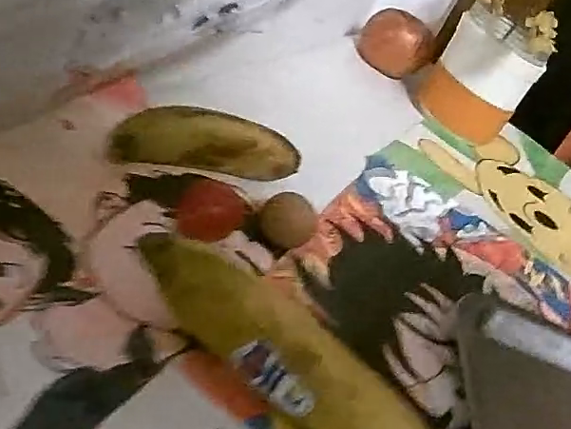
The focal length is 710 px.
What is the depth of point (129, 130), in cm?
32.4
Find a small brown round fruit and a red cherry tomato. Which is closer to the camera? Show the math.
Small brown round fruit: pixel (393, 42), depth ≈ 57.6 cm
Red cherry tomato: pixel (209, 209), depth ≈ 30.9 cm
Compare the depths: 30.9 < 57.6
Closer: red cherry tomato
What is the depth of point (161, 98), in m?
0.393
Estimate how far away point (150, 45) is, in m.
0.328
